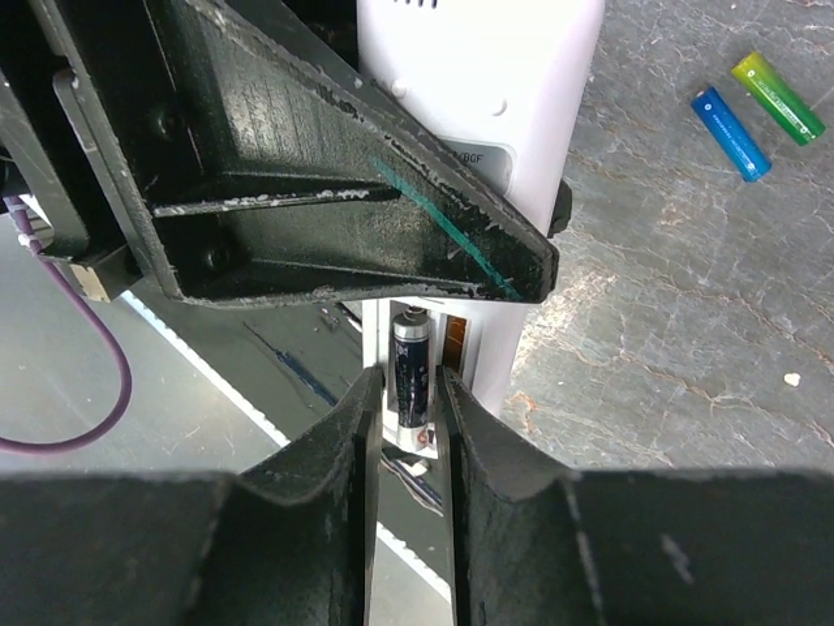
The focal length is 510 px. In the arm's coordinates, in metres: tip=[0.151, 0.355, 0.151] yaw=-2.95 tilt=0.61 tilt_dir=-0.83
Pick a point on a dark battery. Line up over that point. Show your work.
Dark battery: at (413, 346)
Spot straight below the gripper: (407, 376)
Gap right in the image ~ 0.006 m
Gap up in the image ~ 0.015 m
Image right, in the arm's axes = (cos(yaw), sin(yaw)) = (cos(-2.95), sin(-2.95)) = (-0.982, -0.190)
Image up, in the arm's axes = (-sin(yaw), cos(yaw)) = (0.190, -0.982)
Move = gap right * image right + gap up * image up = 0.006 * (-0.982, -0.190) + 0.015 * (0.190, -0.982) = (-0.003, -0.016) m
New position = tip + move = (0.151, 0.355) + (-0.003, -0.016) = (0.148, 0.339) m
Distance to move = sqrt((-0.003)**2 + (-0.016)**2) = 0.016 m
Already lined up (within 0.02 m)? 0.016 < 0.02, so yes
